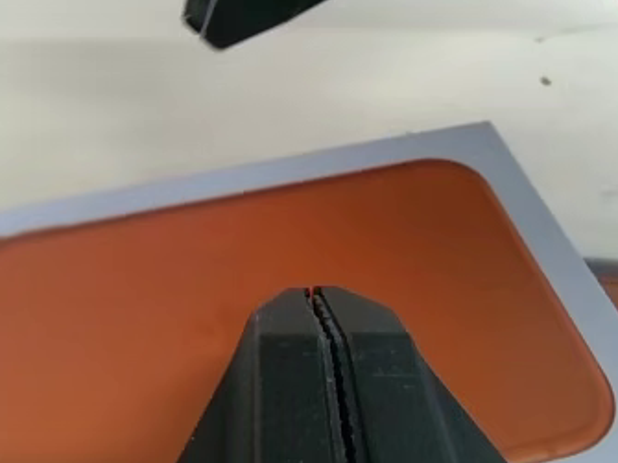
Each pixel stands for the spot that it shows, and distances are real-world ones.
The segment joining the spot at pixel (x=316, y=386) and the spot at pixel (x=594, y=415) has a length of 0.07 meters.
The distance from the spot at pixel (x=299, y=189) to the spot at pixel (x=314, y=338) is 0.08 meters.
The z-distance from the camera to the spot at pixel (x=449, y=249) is 0.15 meters.
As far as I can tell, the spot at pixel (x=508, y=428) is 0.12 meters from the camera.
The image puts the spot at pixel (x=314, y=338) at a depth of 0.08 meters.
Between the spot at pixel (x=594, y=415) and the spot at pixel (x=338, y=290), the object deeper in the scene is the spot at pixel (x=594, y=415).
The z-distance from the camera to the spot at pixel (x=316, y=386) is 0.07 meters.
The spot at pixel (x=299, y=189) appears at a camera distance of 0.16 meters.
